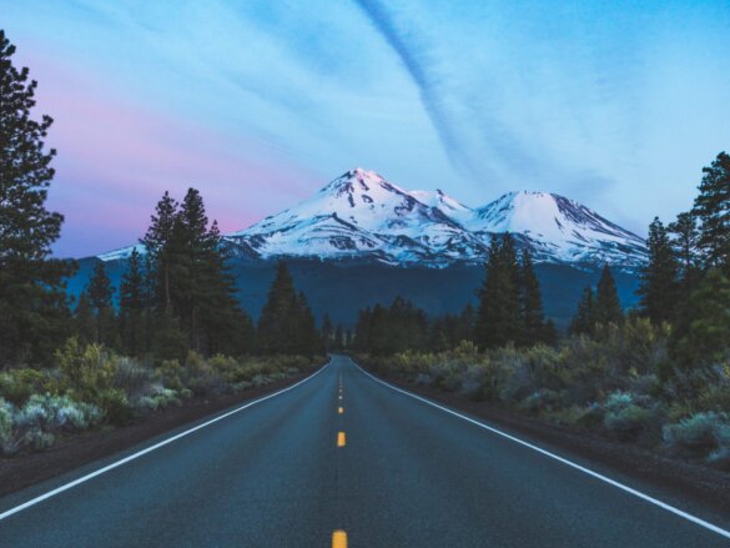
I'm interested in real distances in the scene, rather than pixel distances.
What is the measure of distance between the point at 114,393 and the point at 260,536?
13261 mm

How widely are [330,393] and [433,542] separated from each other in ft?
79.4

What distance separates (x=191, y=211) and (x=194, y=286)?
7486 millimetres

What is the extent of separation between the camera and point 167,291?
53920 millimetres

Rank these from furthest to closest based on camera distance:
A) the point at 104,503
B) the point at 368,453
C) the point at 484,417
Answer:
1. the point at 484,417
2. the point at 368,453
3. the point at 104,503

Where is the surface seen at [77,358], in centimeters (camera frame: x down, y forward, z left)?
(284, 2170, 962)

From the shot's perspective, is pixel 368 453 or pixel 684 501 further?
pixel 368 453

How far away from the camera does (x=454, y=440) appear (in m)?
13.5

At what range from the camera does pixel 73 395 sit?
690 inches

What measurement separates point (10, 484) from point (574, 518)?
7.45 metres

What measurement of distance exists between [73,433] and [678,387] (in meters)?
14.2

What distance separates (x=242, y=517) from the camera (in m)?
6.88

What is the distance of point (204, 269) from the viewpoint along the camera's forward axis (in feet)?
195

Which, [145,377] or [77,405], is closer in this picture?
[77,405]

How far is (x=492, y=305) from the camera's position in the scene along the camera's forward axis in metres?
63.3

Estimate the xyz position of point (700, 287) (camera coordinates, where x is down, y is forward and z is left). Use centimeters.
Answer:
(37, 1803, -912)

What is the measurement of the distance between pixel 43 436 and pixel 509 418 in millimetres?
12309

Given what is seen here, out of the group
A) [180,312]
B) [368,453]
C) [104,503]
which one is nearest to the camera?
[104,503]

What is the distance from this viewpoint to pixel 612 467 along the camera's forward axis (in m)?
10.7

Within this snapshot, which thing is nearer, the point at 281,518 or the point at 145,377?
the point at 281,518

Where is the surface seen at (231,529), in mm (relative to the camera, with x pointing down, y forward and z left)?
(2484, 6385, 1303)

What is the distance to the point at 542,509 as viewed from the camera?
737 cm

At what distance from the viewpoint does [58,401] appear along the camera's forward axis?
15522 millimetres
